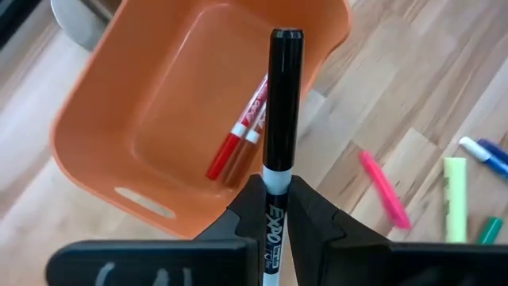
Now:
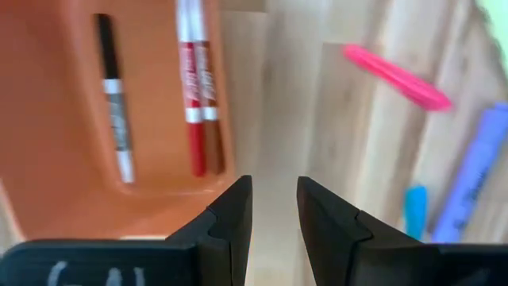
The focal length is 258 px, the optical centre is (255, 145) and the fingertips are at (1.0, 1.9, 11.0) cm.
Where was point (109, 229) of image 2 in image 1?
[106, 173]
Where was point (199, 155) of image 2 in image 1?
[220, 162]
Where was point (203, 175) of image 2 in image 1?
[213, 178]
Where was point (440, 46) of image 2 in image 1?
[417, 185]
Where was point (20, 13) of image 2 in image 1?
out of view
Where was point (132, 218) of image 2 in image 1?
[126, 176]
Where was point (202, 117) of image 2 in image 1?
[244, 136]
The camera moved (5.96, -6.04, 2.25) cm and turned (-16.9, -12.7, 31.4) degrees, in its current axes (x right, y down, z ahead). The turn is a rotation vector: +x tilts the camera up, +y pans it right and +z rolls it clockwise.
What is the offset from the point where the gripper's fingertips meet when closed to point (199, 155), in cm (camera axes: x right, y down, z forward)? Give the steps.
Same point in image 1: (220, 162)
Lens distortion: small
Corrected for the turn = (220, 162) rotated by (16.9, 12.7, -31.4) degrees = (268, 89)
Shift in x = 268 - 199 = 69 px
Pixels from centre = 268 - 255 = 13 px
Depth = (focal length * move right - pixels from centre * move ahead) / shift = (258 * 5.96 - 13 * 2.25) / 69 = (1537.68 - 29.25) / 69 = 1508.43 / 69 = 21.9 cm
Right of the camera = (x - centre x) * depth / focal length = (199 - 255) * 21.9 / 258 = -4.8 cm
Down from the camera = (y - centre y) * depth / focal length = (155 - 145) * 21.9 / 258 = 0.8 cm
Offset = (right, down, depth) - fingertips = (-4.8, 0.8, 21.9) - (1.0, 1.9, 11.0) = (-5.8, -1.1, 10.9) cm
Between the fingers? no
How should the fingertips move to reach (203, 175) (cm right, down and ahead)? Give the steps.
Same point in image 1: (213, 178)
Lens distortion: small
Corrected for the turn = (213, 178) rotated by (16.9, 12.7, -31.4) degrees = (271, 106)
Shift in y = 106 - 175 = -69 px
Pixels from centre = 106 - 145 = -39 px
Depth = (focal length * move down - pixels from centre * move ahead) / shift = (258 * (-6.04) - (-39) * 2.25) / (-69) = (-1558.32 - (-87.75)) / (-69) = -1470.57 / (-69) = 21.3 cm
Right of the camera = (x - centre x) * depth / focal length = (203 - 255) * 21.3 / 258 = -4.3 cm
Down from the camera = (y - centre y) * depth / focal length = (175 - 145) * 21.3 / 258 = 2.5 cm
Offset = (right, down, depth) - fingertips = (-4.3, 2.5, 21.3) - (1.0, 1.9, 11.0) = (-5.3, 0.6, 10.3) cm
Between the fingers? no
